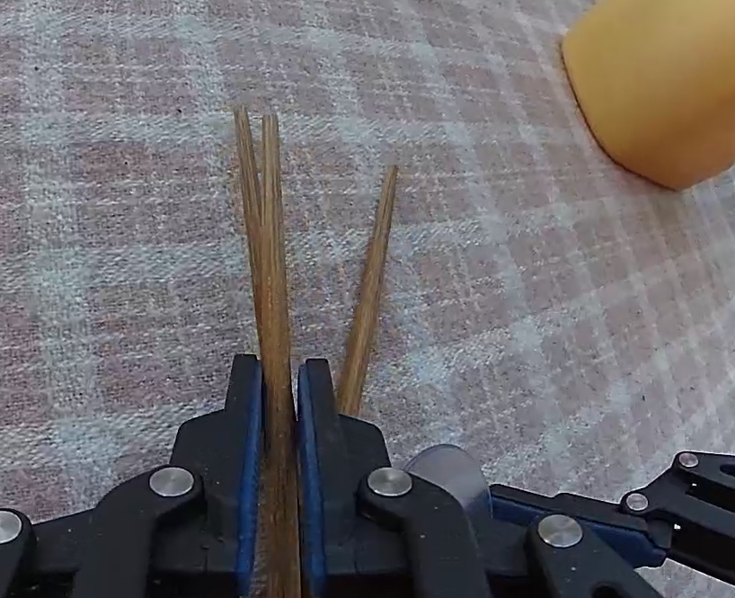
Does the surface at (179, 43) or the yellow cup seen at (697, 71) sit farther from the camera? Reply in plain English.
The yellow cup seen at (697, 71) is the more distant one.
How far is the surface at (54, 491) from where the picture was taken (centimeters)? Reply in plain English.
Around 9.9 centimetres.
For this photo, is the surface at (21, 347) or the surface at (463, 253) closer to the camera? Reply in plain English.
That's the surface at (21, 347).
Please report the distance between the lens and the surface at (718, 102). Measure in centimeters. Reply in plain English.
The surface at (718, 102) sits about 21.5 centimetres away.
When you look at this picture and think about how far things are from the camera, which would you say is nearer, the surface at (242, 370) or the surface at (407, 498)? Reply in plain English.
The surface at (407, 498), it seems.
